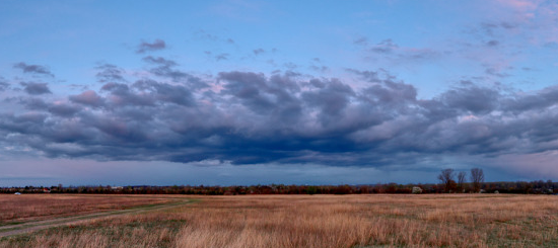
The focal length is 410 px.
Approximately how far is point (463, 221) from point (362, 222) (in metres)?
7.36

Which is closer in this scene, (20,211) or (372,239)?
(372,239)

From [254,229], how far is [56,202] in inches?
1785

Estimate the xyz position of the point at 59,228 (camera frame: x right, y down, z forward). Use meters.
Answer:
(-11.93, 5.75, 22.85)

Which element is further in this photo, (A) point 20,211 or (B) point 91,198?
(B) point 91,198

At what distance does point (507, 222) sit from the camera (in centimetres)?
2245

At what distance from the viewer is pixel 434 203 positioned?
42471 millimetres

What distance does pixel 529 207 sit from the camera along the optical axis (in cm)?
3104

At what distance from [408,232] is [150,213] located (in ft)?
74.6

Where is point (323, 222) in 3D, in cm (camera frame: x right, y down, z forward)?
(240, 532, 2156)

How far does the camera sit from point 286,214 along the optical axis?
29790 mm

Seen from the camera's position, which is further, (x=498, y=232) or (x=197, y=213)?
(x=197, y=213)

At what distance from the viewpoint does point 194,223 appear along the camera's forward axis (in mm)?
24041

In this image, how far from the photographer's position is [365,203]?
44.4 m

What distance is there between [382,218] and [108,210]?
95.5 ft

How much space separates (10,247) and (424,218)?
856 inches

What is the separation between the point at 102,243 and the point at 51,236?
4.95 m

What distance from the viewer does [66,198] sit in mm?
73088

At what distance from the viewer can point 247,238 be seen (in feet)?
48.8

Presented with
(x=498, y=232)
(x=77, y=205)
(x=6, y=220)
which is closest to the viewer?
(x=498, y=232)

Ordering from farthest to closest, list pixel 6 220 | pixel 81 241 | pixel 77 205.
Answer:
pixel 77 205 → pixel 6 220 → pixel 81 241

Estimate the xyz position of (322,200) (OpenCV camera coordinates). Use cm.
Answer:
(615, 1096, 5669)

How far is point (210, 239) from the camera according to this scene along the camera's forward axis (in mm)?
14832
